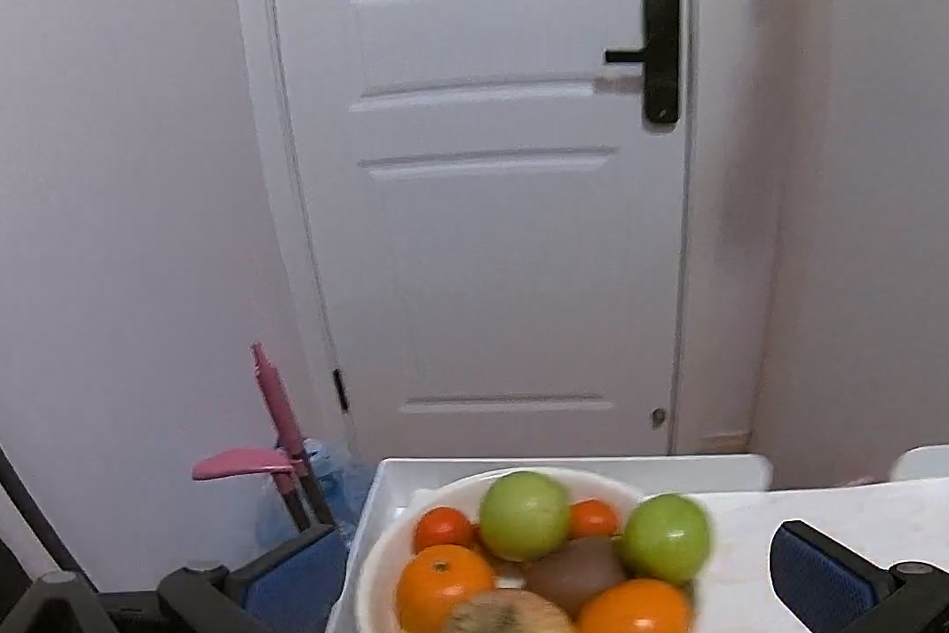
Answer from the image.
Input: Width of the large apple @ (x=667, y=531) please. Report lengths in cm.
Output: approx. 4.9cm
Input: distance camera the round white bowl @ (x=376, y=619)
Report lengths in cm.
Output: approx. 35.2cm
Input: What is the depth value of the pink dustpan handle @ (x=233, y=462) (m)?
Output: approx. 0.595m
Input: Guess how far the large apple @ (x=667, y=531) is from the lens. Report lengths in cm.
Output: approx. 34.6cm
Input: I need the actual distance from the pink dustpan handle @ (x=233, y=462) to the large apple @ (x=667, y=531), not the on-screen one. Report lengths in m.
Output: approx. 0.443m
